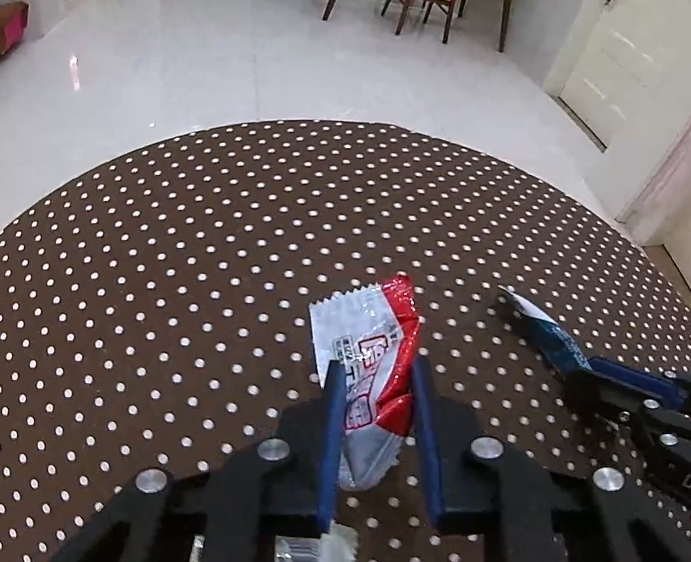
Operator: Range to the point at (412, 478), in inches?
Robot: 5.7 inches
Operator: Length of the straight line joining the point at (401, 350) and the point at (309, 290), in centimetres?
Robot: 6.8 centimetres
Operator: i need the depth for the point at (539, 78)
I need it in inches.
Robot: 98.2 inches
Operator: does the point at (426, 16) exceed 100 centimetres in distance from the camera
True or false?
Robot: true
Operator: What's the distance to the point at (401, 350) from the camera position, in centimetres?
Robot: 13.0 centimetres
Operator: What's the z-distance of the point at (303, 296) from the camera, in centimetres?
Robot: 18.3 centimetres
